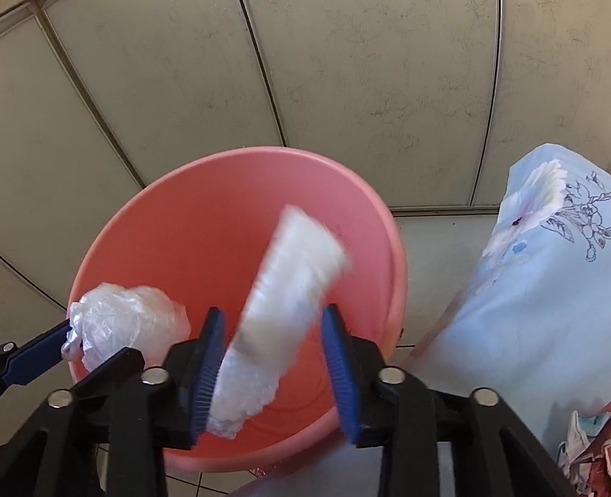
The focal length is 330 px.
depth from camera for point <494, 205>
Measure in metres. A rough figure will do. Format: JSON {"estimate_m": 0.68}
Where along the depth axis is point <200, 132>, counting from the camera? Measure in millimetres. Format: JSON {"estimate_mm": 593}
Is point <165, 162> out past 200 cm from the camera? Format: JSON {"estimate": false}
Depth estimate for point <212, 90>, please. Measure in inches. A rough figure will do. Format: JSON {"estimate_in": 20}
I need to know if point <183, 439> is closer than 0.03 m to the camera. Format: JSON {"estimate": false}
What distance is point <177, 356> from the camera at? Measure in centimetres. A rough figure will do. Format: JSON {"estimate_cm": 9}
